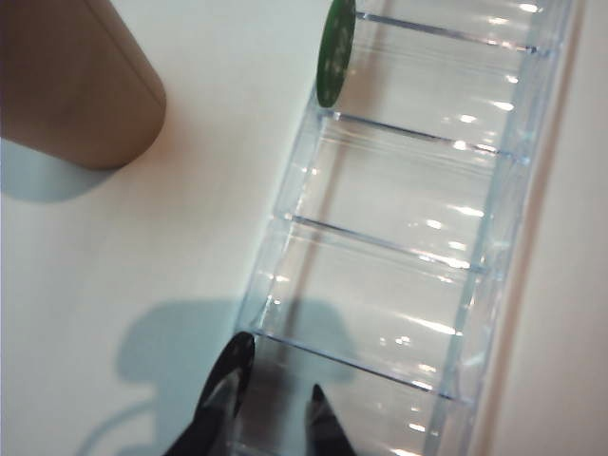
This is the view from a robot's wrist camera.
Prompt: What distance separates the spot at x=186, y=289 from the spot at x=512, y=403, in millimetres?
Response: 120 mm

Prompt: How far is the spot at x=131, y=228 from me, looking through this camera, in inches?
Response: 6.7 in

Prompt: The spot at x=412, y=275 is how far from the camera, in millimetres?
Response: 154 mm

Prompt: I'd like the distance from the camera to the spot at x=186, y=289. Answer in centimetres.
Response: 16.2 cm

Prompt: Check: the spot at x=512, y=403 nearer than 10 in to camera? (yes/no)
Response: yes

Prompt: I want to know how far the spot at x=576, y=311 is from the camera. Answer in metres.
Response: 0.146 m

